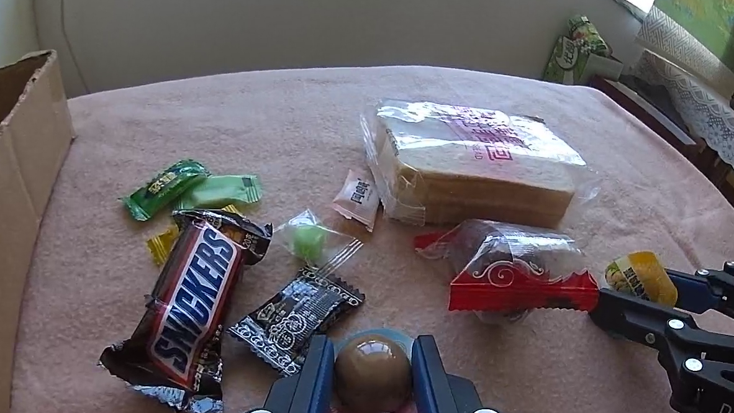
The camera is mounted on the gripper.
Considering only the green tissue pack and the red-wrapped dark cake, is the green tissue pack in the background or the foreground?
Answer: The background.
If you pull the green tissue pack toward the centre of the photo, on which side of it are you, right or left?
Answer: Left.
Where would you grab the red-wrapped dark cake, its right or left side, to pull it in toward the middle of the image?
Answer: Left.
In a horizontally flipped copy of this photo, which side of the green tissue pack would the black candy packet located at (x=298, y=319) be on: left or right?
Answer: Right.
Reading the image line by line, starting at the top like a page of text, which of the small pink packet located at (x=359, y=198) or the red-wrapped dark cake comes later?
Answer: The red-wrapped dark cake.
If the red-wrapped dark cake were pushed to the left in the image, would it end up nearer the photo's centre?
Answer: Yes.
